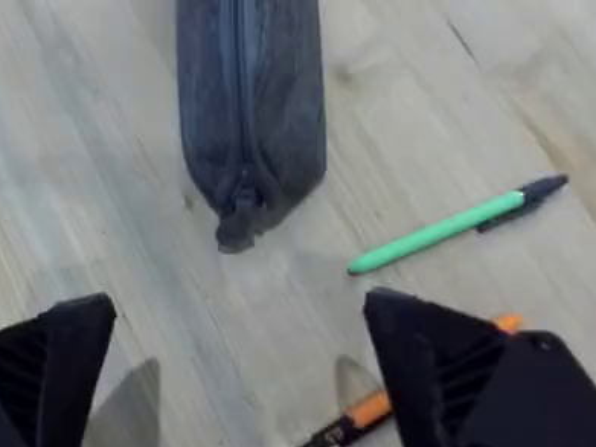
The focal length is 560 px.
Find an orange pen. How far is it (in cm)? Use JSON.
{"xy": [363, 417], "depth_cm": 29.1}
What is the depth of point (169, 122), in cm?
34.4
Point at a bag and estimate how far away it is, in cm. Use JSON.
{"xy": [252, 89], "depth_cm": 25.7}
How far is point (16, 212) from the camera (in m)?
0.326
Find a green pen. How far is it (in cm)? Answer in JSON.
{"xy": [515, 203], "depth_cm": 32.8}
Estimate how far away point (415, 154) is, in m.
0.344
